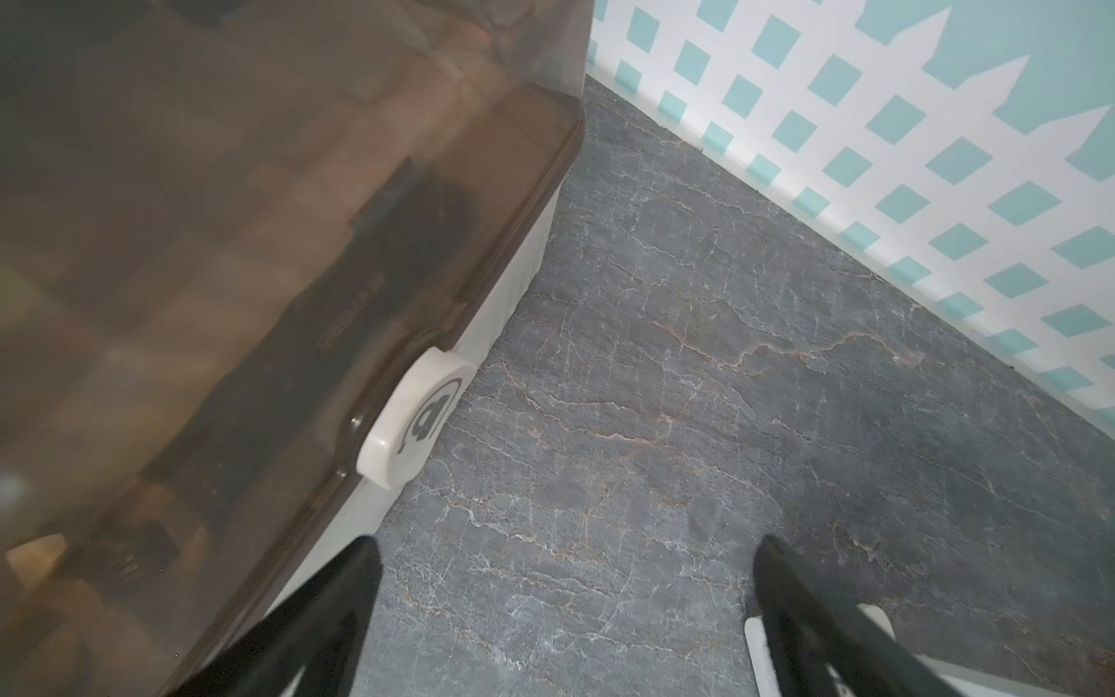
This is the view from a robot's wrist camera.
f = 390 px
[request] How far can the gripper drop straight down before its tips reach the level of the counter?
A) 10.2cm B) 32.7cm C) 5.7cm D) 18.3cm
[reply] D
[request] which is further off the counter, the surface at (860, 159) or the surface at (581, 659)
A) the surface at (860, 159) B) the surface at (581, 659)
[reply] A
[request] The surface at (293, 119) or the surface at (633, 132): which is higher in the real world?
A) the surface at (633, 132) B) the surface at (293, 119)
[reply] B
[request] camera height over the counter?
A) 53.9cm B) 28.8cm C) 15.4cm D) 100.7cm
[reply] B
